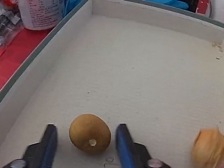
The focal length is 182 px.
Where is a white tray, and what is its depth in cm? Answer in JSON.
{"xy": [149, 6], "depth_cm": 22.3}
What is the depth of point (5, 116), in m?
0.129
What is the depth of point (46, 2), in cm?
20.9
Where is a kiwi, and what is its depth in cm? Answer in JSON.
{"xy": [89, 133], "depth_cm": 10.9}
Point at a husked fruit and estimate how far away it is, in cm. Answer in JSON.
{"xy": [209, 149], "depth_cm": 9.9}
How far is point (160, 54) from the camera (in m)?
0.195
